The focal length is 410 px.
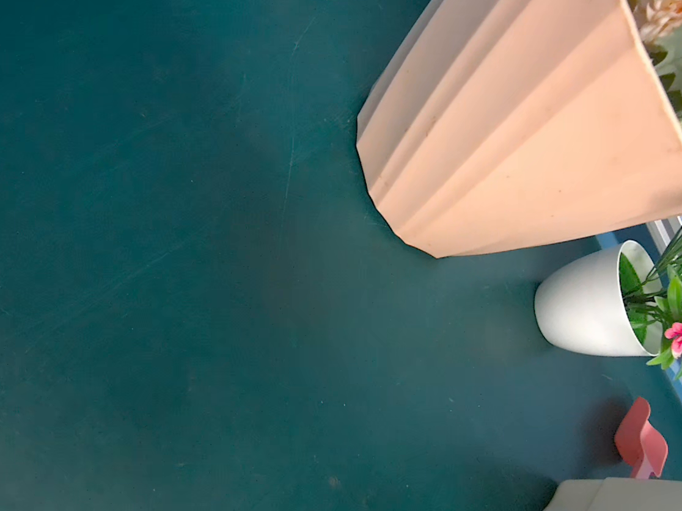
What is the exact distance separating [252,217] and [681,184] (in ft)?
0.697

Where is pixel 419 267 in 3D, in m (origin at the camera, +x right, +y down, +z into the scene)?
(0.061, 0.011, 0.326)

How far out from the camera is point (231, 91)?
262 mm

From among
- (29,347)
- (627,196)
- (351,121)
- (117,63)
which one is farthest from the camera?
(351,121)

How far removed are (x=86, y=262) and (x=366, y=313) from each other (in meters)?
0.173

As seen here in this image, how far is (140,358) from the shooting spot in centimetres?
19.8

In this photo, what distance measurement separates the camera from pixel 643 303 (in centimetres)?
34.7

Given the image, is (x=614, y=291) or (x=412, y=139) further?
(x=614, y=291)

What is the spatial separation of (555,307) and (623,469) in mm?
208

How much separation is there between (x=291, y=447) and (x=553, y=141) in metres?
0.204

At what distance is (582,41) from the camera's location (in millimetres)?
177

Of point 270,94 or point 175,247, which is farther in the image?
point 270,94

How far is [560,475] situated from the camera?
0.375 metres

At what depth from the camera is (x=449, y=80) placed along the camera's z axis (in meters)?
0.229

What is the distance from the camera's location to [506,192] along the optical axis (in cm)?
23.5

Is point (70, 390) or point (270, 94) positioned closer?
point (70, 390)

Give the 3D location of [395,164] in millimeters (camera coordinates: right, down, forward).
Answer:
(35, -55, 279)

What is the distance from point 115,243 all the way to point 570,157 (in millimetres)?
226

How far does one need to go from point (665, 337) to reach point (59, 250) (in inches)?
16.23

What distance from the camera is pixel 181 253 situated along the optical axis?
222 mm

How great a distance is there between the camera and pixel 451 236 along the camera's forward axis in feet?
0.955

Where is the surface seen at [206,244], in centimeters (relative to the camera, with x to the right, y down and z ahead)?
(-7.7, -0.5, 23.1)

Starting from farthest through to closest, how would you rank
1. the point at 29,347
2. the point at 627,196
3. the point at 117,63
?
the point at 117,63 → the point at 627,196 → the point at 29,347
